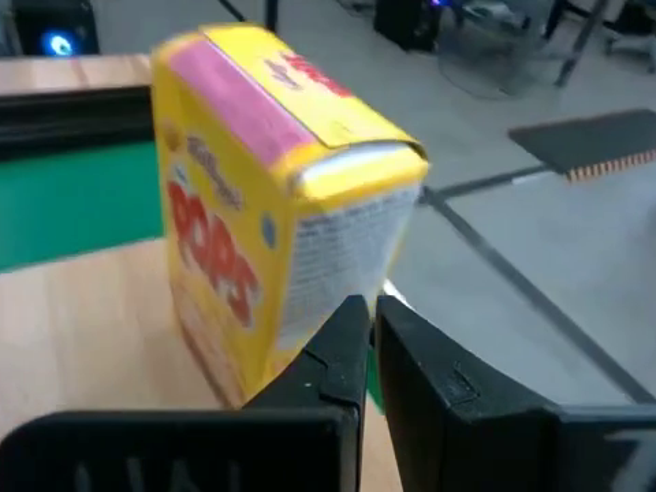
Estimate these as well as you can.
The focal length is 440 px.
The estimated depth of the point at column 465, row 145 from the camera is 2.17 m.
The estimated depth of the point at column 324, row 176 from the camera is 0.10 m.
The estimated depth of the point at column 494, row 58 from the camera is 3.17 m.
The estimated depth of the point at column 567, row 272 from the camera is 1.58 m.
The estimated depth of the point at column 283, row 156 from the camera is 0.10 m.
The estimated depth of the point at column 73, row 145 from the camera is 0.35 m.
